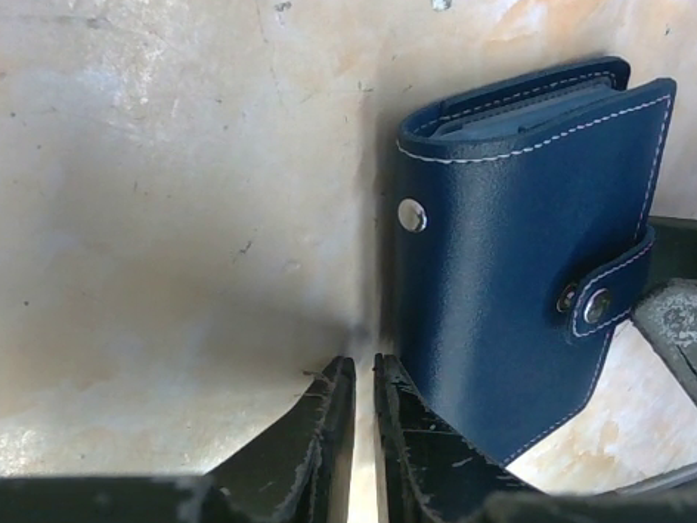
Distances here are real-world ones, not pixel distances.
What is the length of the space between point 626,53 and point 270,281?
108mm

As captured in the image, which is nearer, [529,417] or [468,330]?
[468,330]

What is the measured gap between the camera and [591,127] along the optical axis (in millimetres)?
133

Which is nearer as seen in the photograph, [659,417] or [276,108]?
[276,108]

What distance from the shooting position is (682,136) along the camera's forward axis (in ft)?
0.654

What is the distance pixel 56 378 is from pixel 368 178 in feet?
0.220

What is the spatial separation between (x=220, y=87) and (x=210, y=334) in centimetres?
4.6

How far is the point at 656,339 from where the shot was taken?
14.8 centimetres

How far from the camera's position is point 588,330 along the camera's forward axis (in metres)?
0.162

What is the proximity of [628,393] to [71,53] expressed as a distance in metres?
0.271

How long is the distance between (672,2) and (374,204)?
0.325ft

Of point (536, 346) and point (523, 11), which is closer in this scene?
point (523, 11)

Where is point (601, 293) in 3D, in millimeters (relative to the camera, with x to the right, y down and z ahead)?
(63, 8, 157)

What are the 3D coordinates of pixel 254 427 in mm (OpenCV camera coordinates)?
(-14, 26, 97)

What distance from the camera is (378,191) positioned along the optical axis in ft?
0.429

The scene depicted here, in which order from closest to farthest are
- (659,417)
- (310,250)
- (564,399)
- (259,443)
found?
(259,443) < (310,250) < (564,399) < (659,417)

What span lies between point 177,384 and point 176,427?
11mm

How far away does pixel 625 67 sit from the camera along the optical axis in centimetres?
15.6

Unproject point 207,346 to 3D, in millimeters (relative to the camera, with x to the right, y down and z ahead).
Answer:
(-27, 16, 122)

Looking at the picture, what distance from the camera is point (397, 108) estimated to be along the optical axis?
0.406 ft

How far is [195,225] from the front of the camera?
0.109m

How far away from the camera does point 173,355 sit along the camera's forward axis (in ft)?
0.387

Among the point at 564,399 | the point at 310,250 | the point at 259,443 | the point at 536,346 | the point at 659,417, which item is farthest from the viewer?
the point at 659,417
